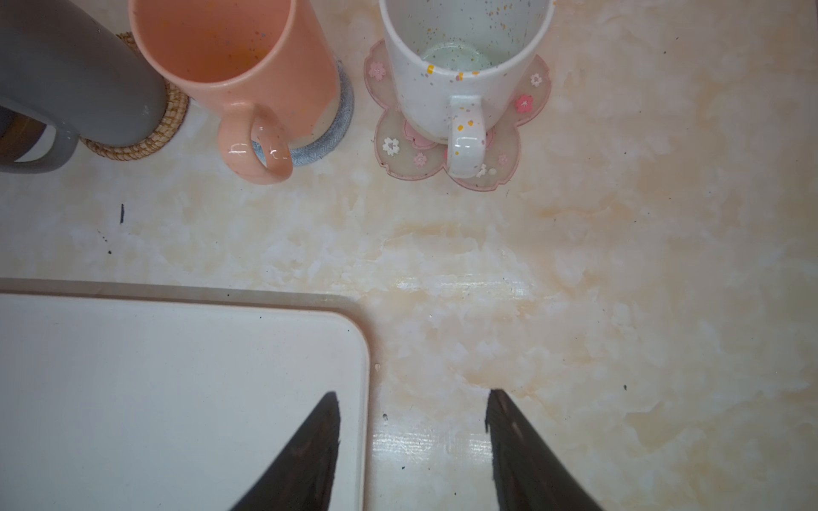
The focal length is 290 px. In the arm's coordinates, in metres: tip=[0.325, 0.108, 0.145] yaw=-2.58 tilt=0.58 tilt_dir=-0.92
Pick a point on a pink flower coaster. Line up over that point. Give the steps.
Pink flower coaster: pixel (410, 156)
Going straight down, the gripper lands at: (420, 332)
Offset right in the image: about -0.007 m
Offset up in the image: about 0.134 m
Image right, in the arm's axes = (cos(yaw), sin(yaw)) = (cos(-2.58), sin(-2.58)) = (-0.846, -0.533)
Image up, in the arm's axes = (-sin(yaw), cos(yaw)) = (0.533, -0.846)
Move = offset right * image right + offset up * image up = -0.007 * (-0.846, -0.533) + 0.134 * (0.533, -0.846) = (0.077, -0.110) m
Target = tip + move = (0.325, 0.108) + (0.077, -0.110) = (0.402, -0.002) m
Distance to move = sqrt(0.077^2 + (-0.110)^2) = 0.134 m
Lined up already (within 0.02 m)? 0.134 >= 0.02, so no
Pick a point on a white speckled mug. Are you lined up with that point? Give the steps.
White speckled mug: pixel (461, 47)
Going straight down, the gripper lands at: (420, 332)
Offset right in the image: about 0.035 m
Offset up in the image: about 0.213 m
Image right, in the arm's axes = (cos(yaw), sin(yaw)) = (cos(-2.58), sin(-2.58)) = (-0.846, -0.533)
Image up, in the arm's axes = (-sin(yaw), cos(yaw)) = (0.533, -0.846)
Move = offset right * image right + offset up * image up = 0.035 * (-0.846, -0.533) + 0.213 * (0.533, -0.846) = (0.084, -0.199) m
Target = tip + move = (0.325, 0.108) + (0.084, -0.199) = (0.409, -0.091) m
Distance to move = sqrt(0.084^2 + (-0.199)^2) = 0.216 m
Lined up (within 0.02 m)? 0.216 >= 0.02, so no
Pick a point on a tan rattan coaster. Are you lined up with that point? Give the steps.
Tan rattan coaster: pixel (166, 130)
Going straight down, the gripper lands at: (420, 332)
Offset right in the image: about -0.218 m
Offset up in the image: about 0.159 m
Image right, in the arm's axes = (cos(yaw), sin(yaw)) = (cos(-2.58), sin(-2.58)) = (-0.846, -0.533)
Image up, in the arm's axes = (-sin(yaw), cos(yaw)) = (0.533, -0.846)
Move = offset right * image right + offset up * image up = -0.218 * (-0.846, -0.533) + 0.159 * (0.533, -0.846) = (0.269, -0.018) m
Target = tip + move = (0.325, 0.108) + (0.269, -0.018) = (0.594, 0.090) m
Distance to move = sqrt(0.269^2 + (-0.018)^2) = 0.270 m
Lined up (within 0.02 m)? 0.270 >= 0.02, so no
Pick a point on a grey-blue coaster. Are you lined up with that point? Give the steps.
Grey-blue coaster: pixel (311, 153)
Going straight down, the gripper lands at: (420, 332)
Offset right in the image: about -0.089 m
Offset up in the image: about 0.136 m
Image right, in the arm's axes = (cos(yaw), sin(yaw)) = (cos(-2.58), sin(-2.58)) = (-0.846, -0.533)
Image up, in the arm's axes = (-sin(yaw), cos(yaw)) = (0.533, -0.846)
Move = offset right * image right + offset up * image up = -0.089 * (-0.846, -0.533) + 0.136 * (0.533, -0.846) = (0.148, -0.068) m
Target = tip + move = (0.325, 0.108) + (0.148, -0.068) = (0.473, 0.040) m
Distance to move = sqrt(0.148^2 + (-0.068)^2) = 0.163 m
Lined up (within 0.02 m)? 0.163 >= 0.02, so no
